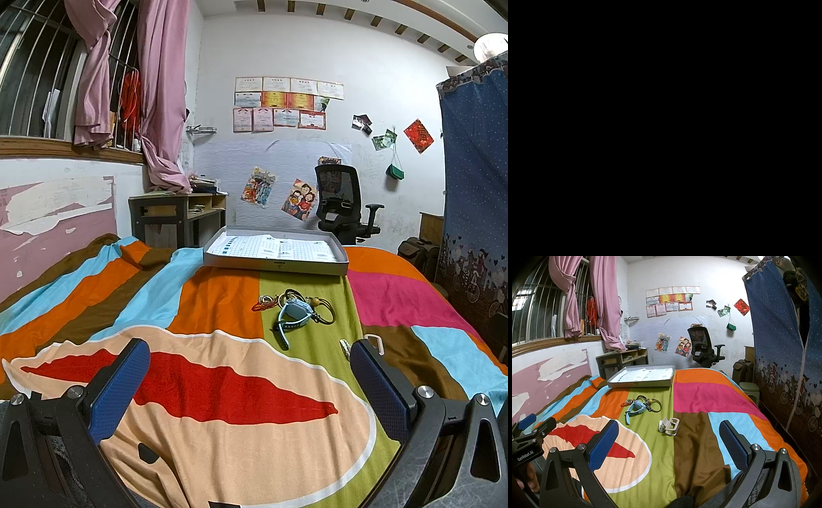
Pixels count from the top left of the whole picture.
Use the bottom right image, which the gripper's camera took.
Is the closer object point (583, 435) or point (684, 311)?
point (583, 435)

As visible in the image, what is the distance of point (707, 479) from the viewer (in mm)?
180

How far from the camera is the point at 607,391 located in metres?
0.59

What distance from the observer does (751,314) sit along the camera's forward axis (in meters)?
0.90

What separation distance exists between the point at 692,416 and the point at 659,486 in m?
0.28

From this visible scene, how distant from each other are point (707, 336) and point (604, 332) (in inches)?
59.26

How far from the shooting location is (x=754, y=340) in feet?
3.23

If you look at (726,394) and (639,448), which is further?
(726,394)

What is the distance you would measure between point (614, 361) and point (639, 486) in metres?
1.40

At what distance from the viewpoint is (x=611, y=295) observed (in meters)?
1.27

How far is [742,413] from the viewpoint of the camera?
1.296 feet

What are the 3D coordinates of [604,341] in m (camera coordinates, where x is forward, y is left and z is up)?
(1.435, 0.901, 0.641)

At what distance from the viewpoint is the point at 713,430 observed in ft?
1.13

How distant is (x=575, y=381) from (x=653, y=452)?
47.47 inches

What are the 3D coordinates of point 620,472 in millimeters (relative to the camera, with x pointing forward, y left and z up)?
(220, 116, -209)

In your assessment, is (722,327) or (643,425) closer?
(643,425)

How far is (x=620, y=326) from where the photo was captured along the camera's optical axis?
1941 millimetres
